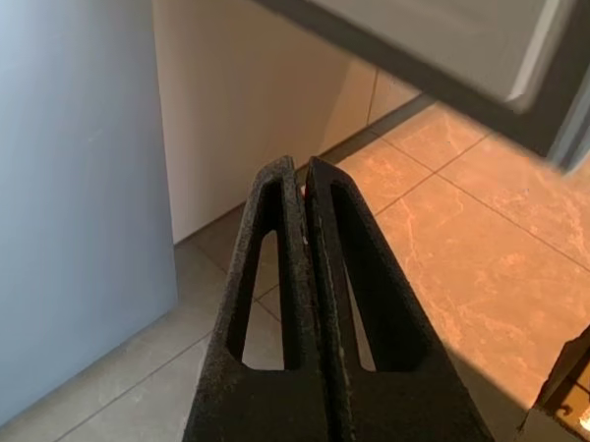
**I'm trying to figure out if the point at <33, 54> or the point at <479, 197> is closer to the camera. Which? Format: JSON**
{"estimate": "point at <33, 54>"}

